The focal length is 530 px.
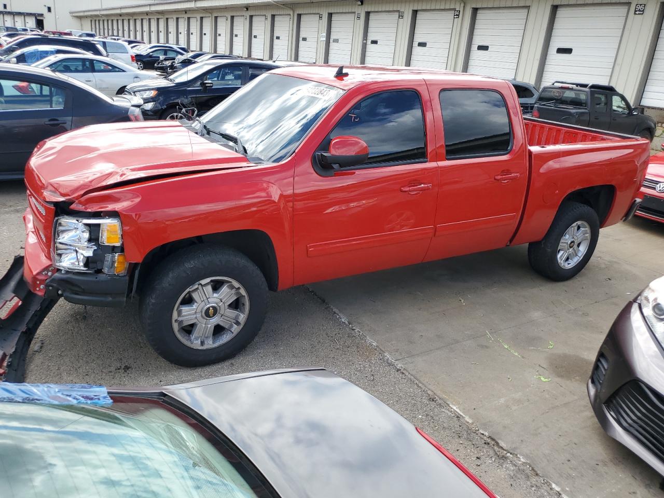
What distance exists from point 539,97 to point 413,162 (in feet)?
34.8

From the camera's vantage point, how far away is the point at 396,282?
5.16 m

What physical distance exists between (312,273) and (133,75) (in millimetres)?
13021

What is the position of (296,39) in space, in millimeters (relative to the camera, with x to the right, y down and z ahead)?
(-1984, -11714, 29594)

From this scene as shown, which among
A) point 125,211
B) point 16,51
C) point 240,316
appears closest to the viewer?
point 125,211

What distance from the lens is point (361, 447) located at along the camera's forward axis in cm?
173

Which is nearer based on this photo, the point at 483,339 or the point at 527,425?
the point at 527,425

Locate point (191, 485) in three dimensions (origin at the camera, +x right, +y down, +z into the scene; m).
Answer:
(-0.36, 0.60, 1.35)

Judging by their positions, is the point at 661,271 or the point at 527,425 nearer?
the point at 527,425

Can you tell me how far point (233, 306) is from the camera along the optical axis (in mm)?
3643

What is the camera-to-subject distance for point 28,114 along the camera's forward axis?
6.56 m

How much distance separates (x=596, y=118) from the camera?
41.2 feet

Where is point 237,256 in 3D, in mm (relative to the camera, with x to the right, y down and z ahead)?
(-620, 49, 3473)

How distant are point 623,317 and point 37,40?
20.8 metres

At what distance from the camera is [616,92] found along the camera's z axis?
13016 mm

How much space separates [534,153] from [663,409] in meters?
2.57

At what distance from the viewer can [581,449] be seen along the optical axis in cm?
315

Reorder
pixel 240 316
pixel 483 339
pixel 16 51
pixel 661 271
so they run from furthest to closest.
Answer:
pixel 16 51 → pixel 661 271 → pixel 483 339 → pixel 240 316

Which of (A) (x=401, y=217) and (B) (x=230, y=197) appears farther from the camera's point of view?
(A) (x=401, y=217)

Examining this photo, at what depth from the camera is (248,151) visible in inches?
149

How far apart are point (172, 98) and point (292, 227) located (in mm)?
8258

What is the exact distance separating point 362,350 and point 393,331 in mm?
425

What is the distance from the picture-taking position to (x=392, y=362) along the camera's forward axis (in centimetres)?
385
